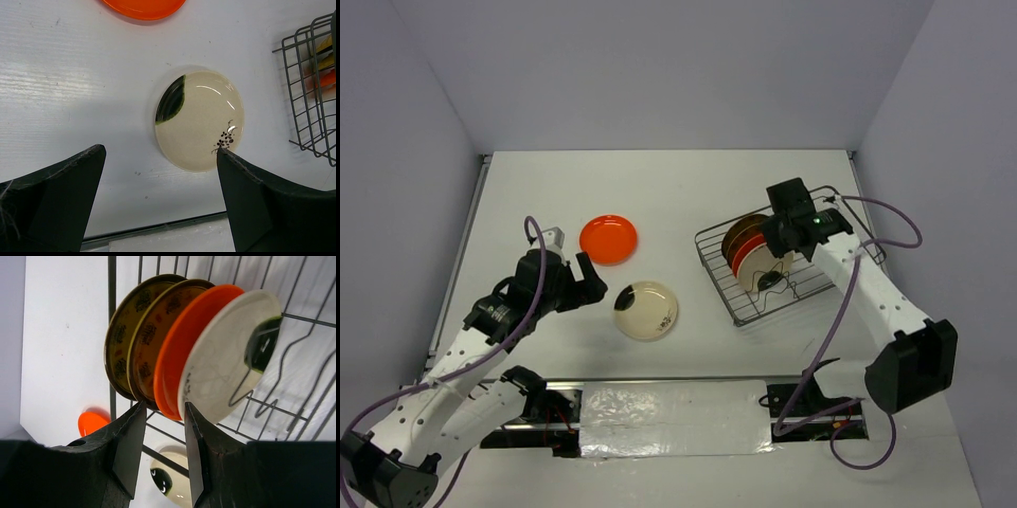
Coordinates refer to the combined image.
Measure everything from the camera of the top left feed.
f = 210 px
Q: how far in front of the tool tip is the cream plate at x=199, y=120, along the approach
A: 0.125 m
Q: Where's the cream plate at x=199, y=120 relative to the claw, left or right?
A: Right
